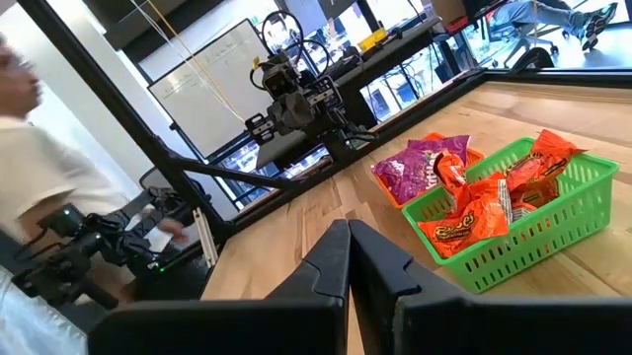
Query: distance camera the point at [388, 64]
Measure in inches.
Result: 41.6
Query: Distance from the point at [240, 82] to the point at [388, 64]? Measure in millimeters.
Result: 2070
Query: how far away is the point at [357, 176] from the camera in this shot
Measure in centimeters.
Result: 67.7
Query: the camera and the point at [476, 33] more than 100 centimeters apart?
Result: yes
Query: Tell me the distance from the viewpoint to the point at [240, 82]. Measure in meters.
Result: 2.833
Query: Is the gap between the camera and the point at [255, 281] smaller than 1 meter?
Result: yes
